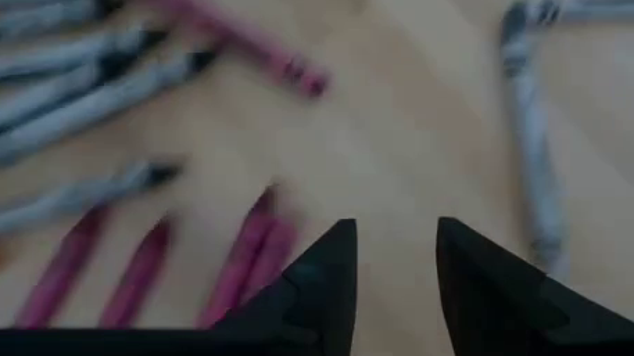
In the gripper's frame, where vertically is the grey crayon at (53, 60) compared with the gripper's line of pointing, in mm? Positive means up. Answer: 33
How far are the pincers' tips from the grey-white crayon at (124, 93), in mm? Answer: 106
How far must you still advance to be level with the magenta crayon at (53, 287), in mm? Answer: 23
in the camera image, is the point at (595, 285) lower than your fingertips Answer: Yes
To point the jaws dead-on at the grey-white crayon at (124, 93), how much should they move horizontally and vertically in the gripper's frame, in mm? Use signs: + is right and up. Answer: (-88, 23)
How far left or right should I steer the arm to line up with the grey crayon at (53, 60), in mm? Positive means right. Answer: -115
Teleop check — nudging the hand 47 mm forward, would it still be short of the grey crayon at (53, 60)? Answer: Yes
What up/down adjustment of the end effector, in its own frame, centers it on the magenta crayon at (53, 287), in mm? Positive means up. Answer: -32
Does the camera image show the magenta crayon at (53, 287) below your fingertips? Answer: Yes
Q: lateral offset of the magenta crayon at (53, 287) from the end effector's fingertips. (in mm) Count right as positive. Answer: -106
